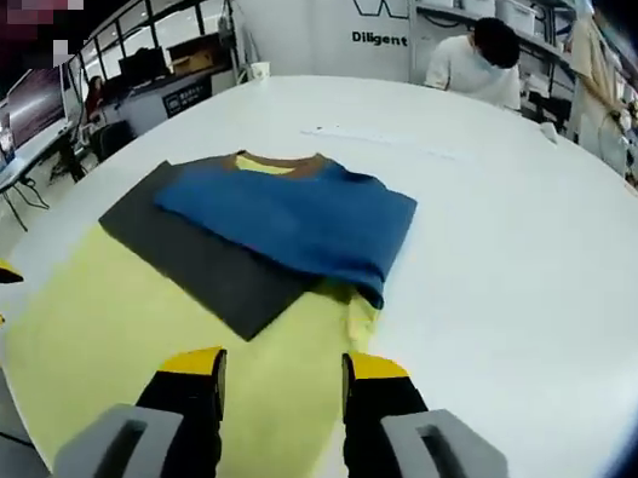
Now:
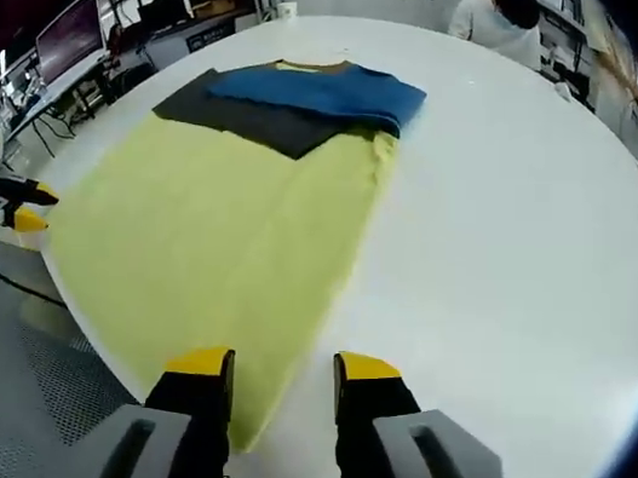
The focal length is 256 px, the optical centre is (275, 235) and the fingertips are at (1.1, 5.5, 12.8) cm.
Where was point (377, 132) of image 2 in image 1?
[353, 293]
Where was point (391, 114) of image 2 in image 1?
[372, 264]
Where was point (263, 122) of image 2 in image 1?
[210, 270]
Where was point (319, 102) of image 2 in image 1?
[280, 241]
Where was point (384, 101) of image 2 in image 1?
[364, 235]
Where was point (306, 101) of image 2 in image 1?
[265, 237]
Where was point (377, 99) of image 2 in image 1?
[354, 234]
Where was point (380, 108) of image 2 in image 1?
[358, 252]
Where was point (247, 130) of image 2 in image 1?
[191, 281]
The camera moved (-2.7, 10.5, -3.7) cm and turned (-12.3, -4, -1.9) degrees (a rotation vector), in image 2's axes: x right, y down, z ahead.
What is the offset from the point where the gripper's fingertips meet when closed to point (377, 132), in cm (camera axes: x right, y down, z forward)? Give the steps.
Same point in image 1: (353, 293)
Lens distortion: too large to triangulate
Depth ≈ 21.8 cm
Right of the camera ≈ 9.8 cm
Down from the camera ≈ -9.9 cm
From the fingertips = (right, down, depth) − fingertips = (9.8, -9.9, 21.8) − (1.1, 5.5, 12.8) = (8.7, -15.4, 9.0) cm
Is that point where the fingertips would close? no
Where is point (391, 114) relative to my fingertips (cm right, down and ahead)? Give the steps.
Same point in image 1: (372, 264)
Lens distortion: too large to triangulate
Depth ≈ 21.6 cm
Right of the camera ≈ 11.6 cm
Down from the camera ≈ -12.1 cm
From the fingertips = (right, down, depth) − fingertips = (11.6, -12.1, 21.6) − (1.1, 5.5, 12.8) = (10.5, -17.6, 8.8) cm
Is that point where the fingertips would close? no
